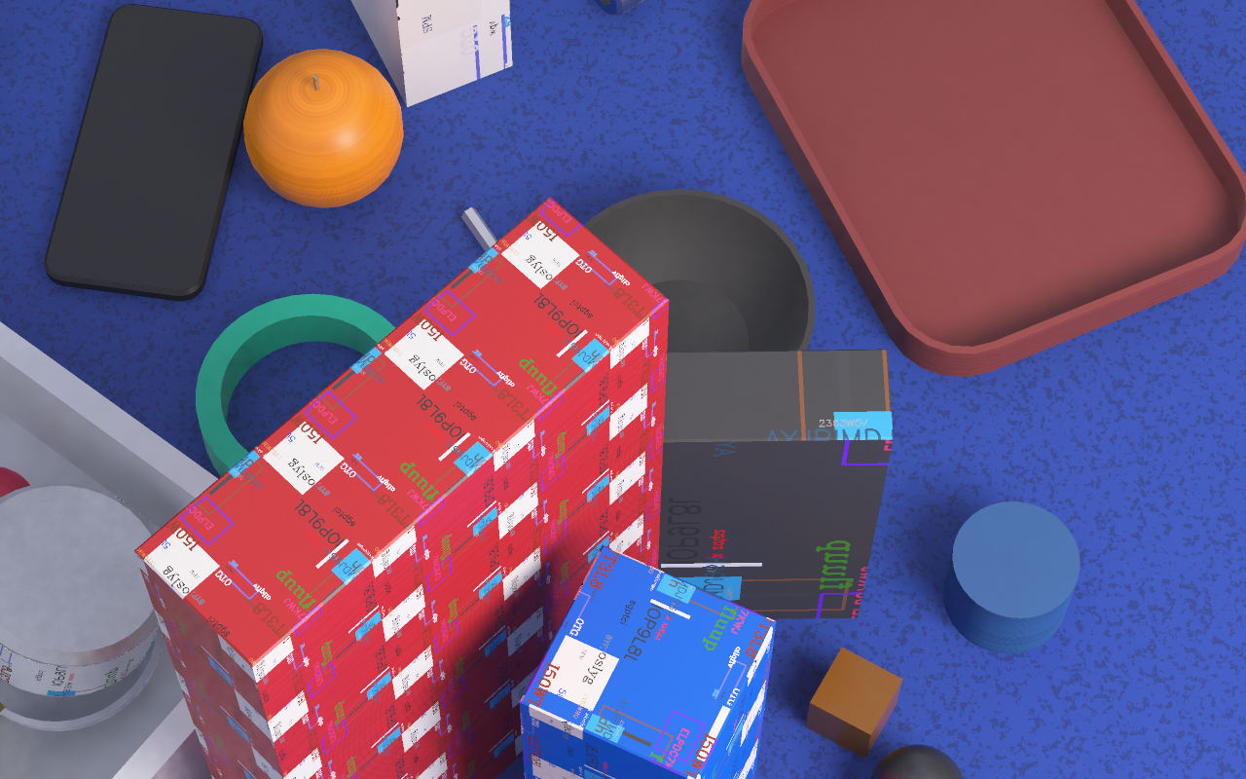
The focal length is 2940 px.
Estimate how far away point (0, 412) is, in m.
1.300
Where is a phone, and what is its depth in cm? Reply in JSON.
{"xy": [155, 153], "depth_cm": 135.6}
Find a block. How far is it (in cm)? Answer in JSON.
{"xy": [853, 702], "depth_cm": 121.2}
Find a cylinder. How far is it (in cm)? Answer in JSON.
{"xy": [1010, 576], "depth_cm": 122.7}
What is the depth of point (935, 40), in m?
1.393
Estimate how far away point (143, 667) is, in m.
1.229
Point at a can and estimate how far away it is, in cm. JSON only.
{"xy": [71, 590], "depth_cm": 118.0}
